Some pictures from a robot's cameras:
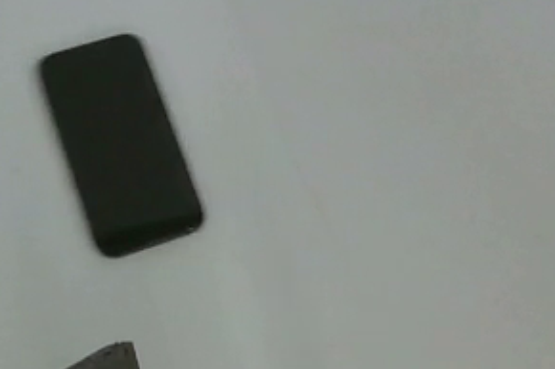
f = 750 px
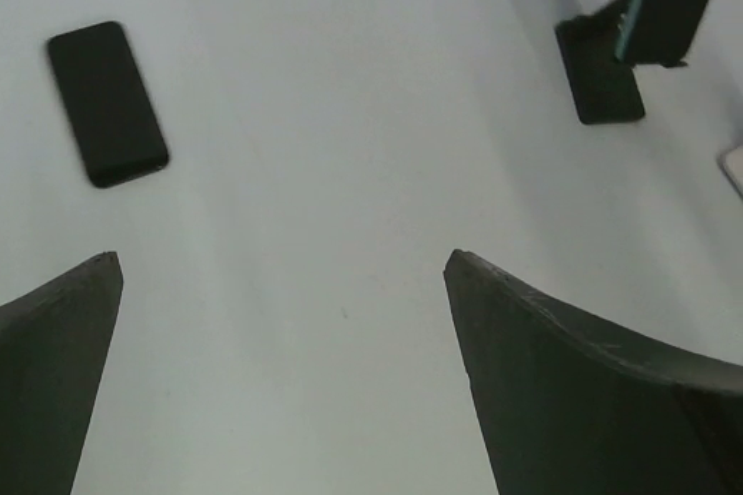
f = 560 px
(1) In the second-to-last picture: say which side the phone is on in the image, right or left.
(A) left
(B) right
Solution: A
